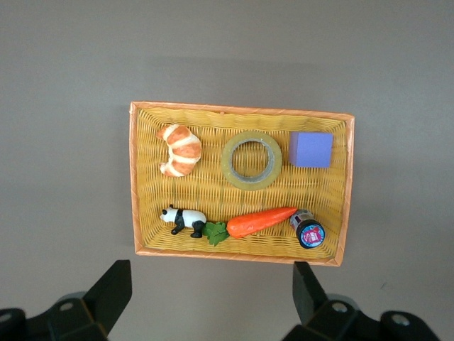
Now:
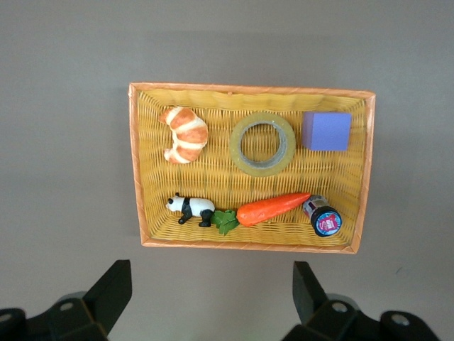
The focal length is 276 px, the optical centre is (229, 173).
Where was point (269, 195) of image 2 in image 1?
[258, 209]
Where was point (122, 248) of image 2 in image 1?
[116, 256]
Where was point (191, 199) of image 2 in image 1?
[184, 211]
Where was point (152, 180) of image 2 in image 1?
[147, 192]
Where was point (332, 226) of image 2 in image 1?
[316, 238]
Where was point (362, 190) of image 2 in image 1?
[344, 204]
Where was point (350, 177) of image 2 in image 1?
[333, 193]
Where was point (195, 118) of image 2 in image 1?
[190, 135]
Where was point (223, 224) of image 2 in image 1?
[214, 235]
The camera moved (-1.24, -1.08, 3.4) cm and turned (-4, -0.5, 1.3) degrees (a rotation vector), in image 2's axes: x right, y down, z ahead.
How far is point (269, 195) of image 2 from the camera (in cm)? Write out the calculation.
Match in image 1: (258, 209)
Lens distortion: small
Without the rotation = (258, 209) rotated by (4, 0.5, -1.3) degrees = (261, 189)
Shift in x = 261 - 269 = -8 px, too small to triangulate
Estimated depth ~ 53.5 cm
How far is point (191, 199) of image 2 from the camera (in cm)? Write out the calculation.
Match in image 1: (184, 211)
Lens distortion: small
Without the rotation = (184, 211) rotated by (4, 0.5, -1.3) degrees = (187, 192)
Shift in y = 192 - 199 = -7 px, too small to triangulate
Estimated depth ~ 51.6 cm
